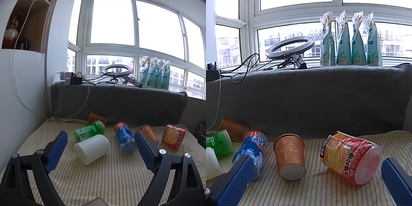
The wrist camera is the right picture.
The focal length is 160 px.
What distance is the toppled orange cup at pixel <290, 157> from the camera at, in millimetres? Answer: 308 millimetres
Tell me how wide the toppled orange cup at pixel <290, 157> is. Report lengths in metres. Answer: 0.059 metres
